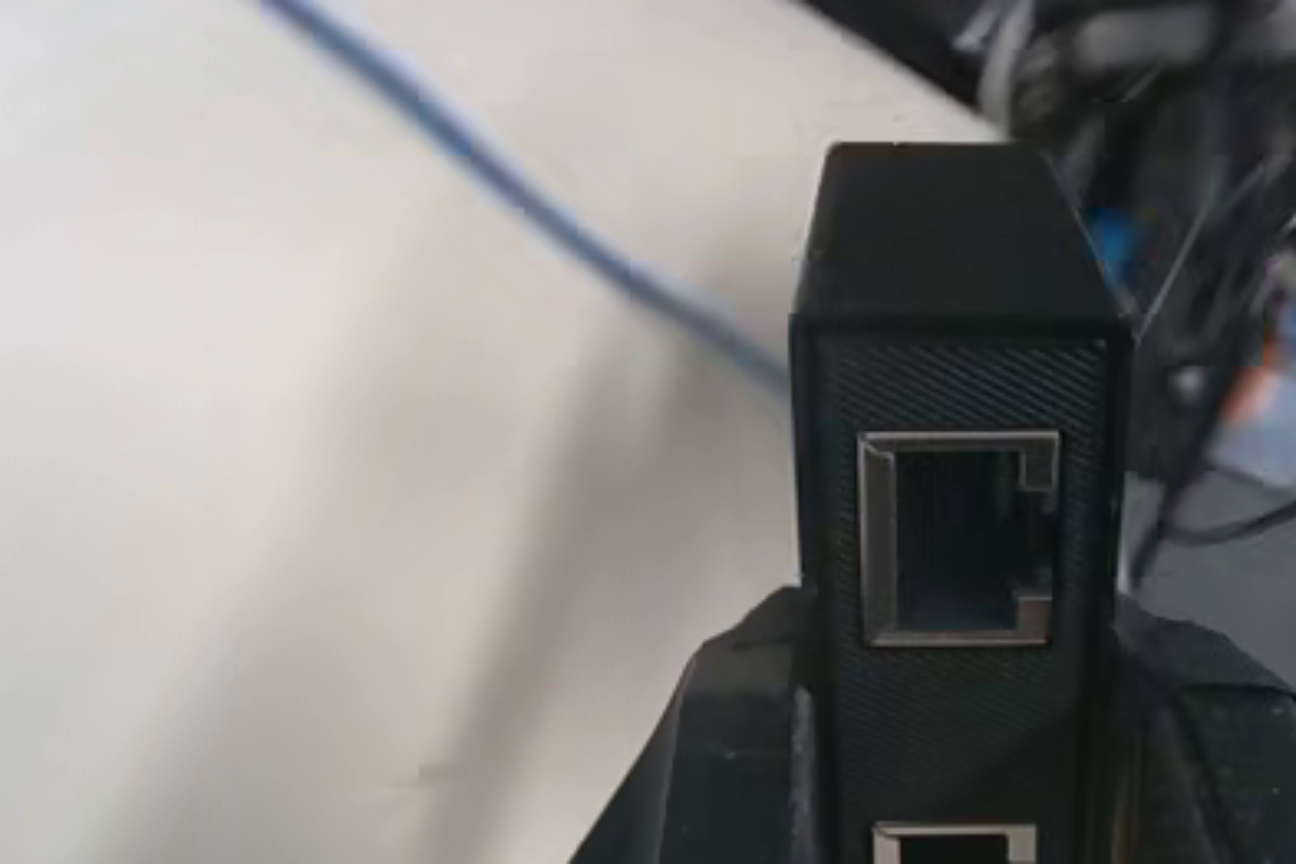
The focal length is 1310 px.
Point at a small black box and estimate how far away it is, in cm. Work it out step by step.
Location: (954, 334)
Edges: (812, 593), (1112, 593)
Size in pixels = 1112 - 812 = 300 px
True size ≈ 1.9 cm
Distance = focal length × true size / size in pixels = 1310 × 1.9 / 300 = 8.3 cm
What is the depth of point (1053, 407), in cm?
8.0
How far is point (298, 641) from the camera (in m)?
0.224
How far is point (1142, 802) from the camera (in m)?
0.077
